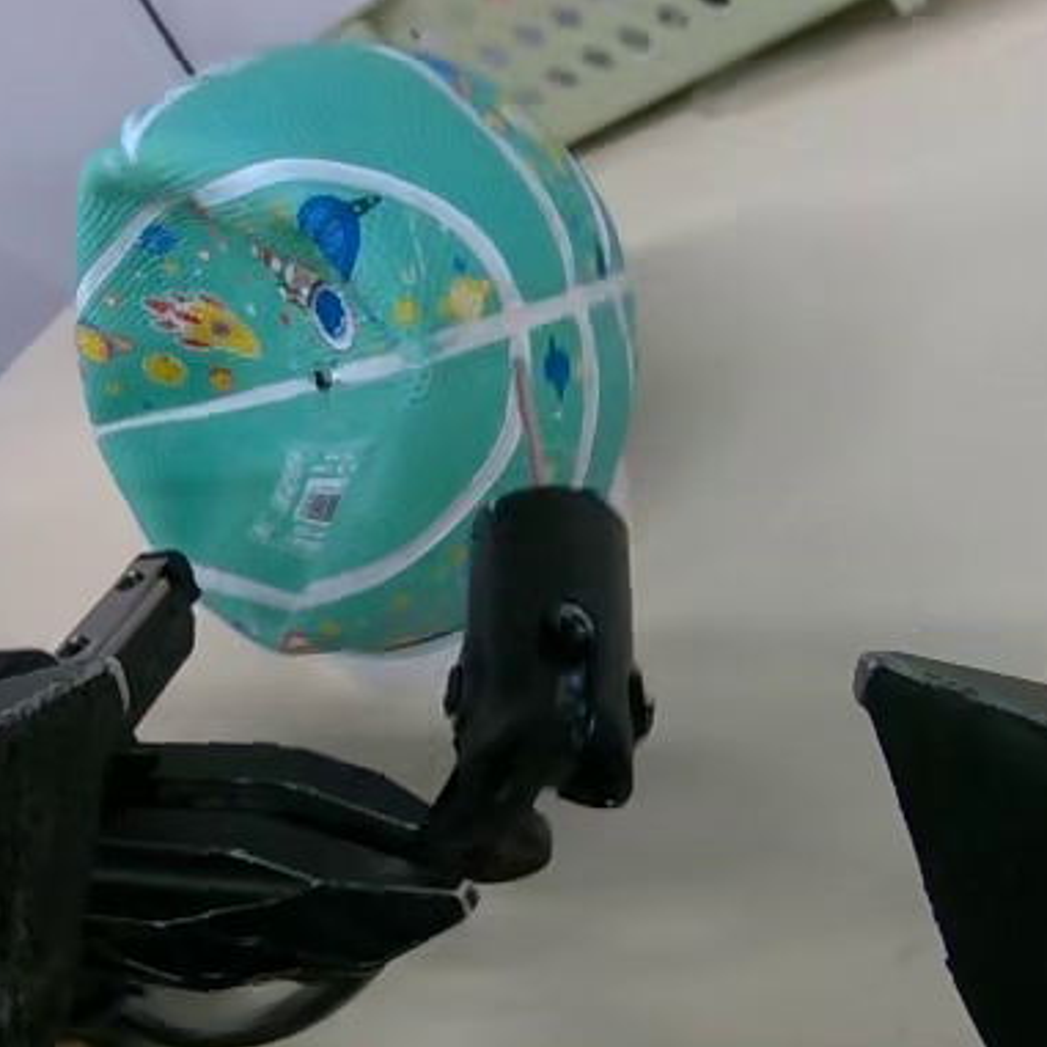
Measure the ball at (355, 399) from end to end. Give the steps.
True span ≈ 14.9 cm
Endpoints: (355, 45), (355, 649)
Apparent span = 649 - 45 = 604 px
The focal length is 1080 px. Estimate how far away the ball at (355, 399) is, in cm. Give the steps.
Distance = focal length * true span / apparent span = 1080 * 14.9 / 604 = 26.6 cm
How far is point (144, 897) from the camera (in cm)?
14.8
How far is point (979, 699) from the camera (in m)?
0.084
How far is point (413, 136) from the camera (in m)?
0.244
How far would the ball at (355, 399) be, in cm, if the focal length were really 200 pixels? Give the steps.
Distance = focal length * true span / apparent span = 200 * 14.9 / 604 = 4.9 cm
